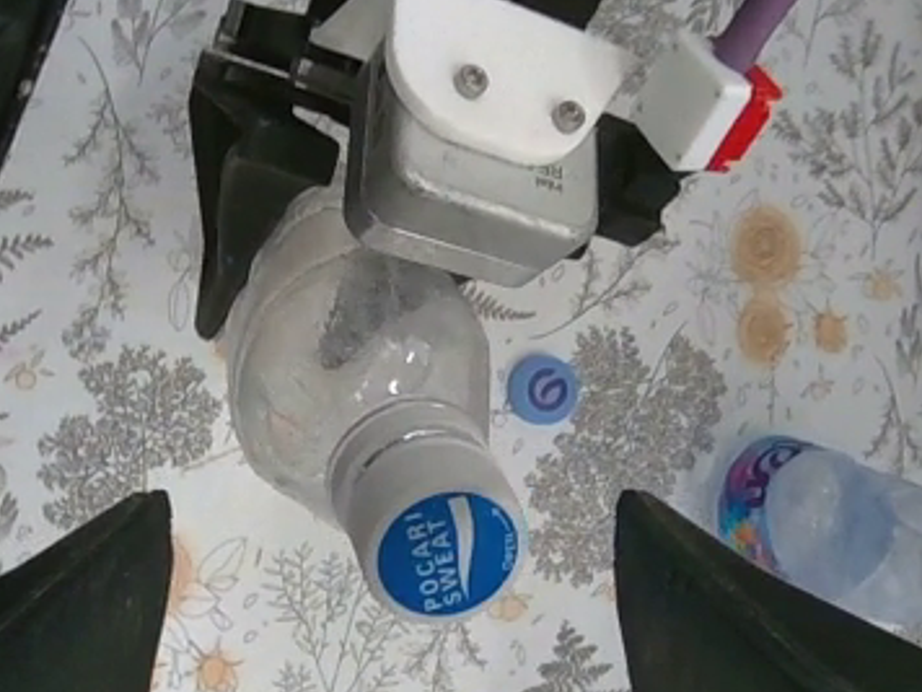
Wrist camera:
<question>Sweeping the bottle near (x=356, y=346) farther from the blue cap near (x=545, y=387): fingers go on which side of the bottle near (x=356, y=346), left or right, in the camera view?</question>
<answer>right</answer>
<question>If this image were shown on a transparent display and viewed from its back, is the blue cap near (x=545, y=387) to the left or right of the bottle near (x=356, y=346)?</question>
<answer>left</answer>
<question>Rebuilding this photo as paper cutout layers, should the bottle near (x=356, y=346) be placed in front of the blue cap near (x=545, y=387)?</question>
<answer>yes</answer>
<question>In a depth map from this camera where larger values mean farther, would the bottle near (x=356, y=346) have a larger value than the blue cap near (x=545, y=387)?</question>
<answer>no</answer>
